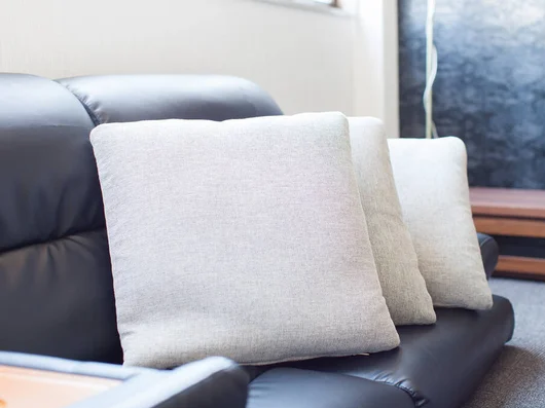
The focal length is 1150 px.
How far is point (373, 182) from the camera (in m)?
1.993
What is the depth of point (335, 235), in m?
1.784
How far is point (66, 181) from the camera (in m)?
1.769
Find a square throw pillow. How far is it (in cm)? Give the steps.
Position in the image: (239, 239)
Edge pixels: (100, 175), (396, 332)
Span in pixels = sqrt((396 - 100)**2 + (332 - 175)**2) = 335 px
True span ~ 51.0 cm
Distance = focal length * true span / span in pixels = 1150 * 51.0 / 335 = 175.1 cm
